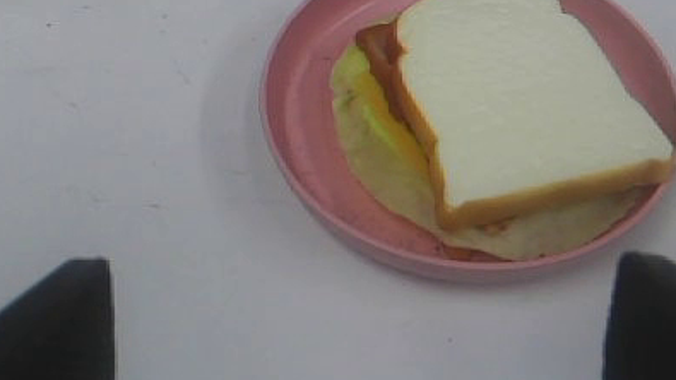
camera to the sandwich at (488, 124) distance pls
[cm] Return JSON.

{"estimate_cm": 38.8}

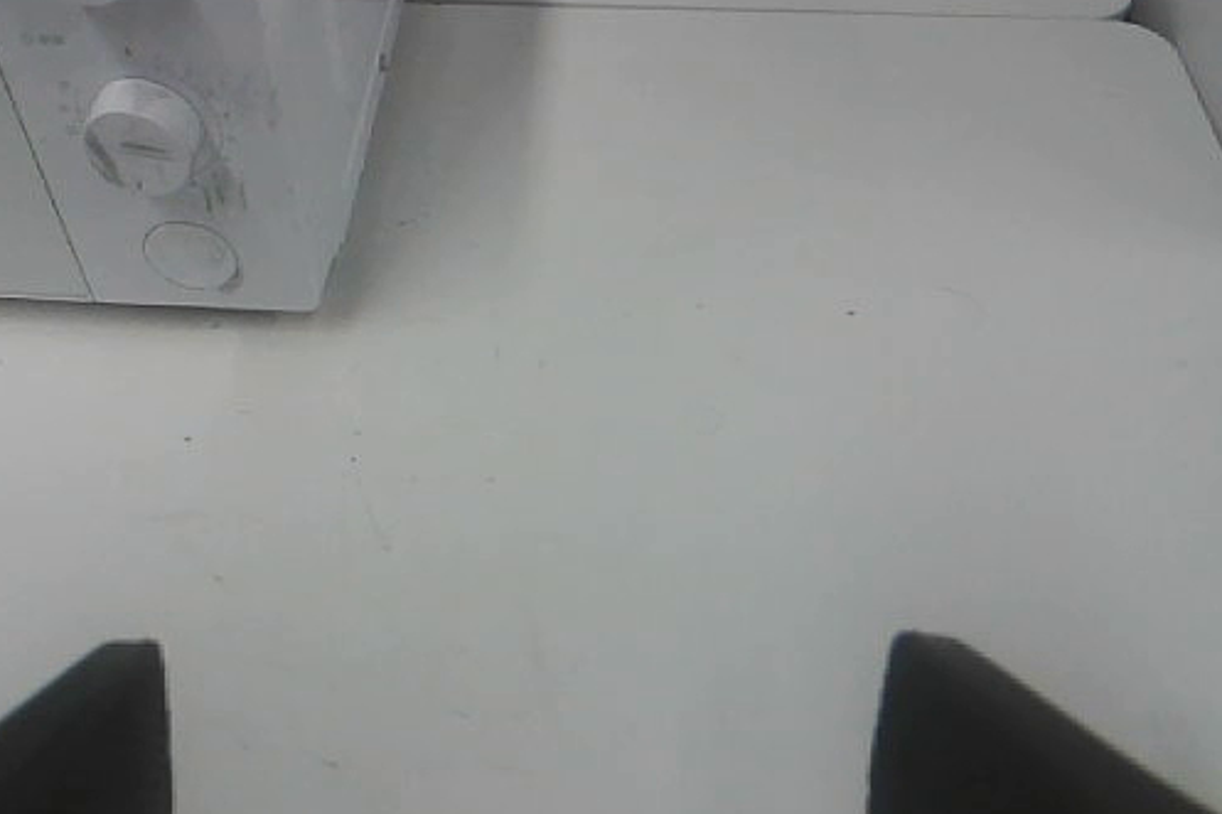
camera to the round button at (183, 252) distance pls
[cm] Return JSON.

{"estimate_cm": 47.2}

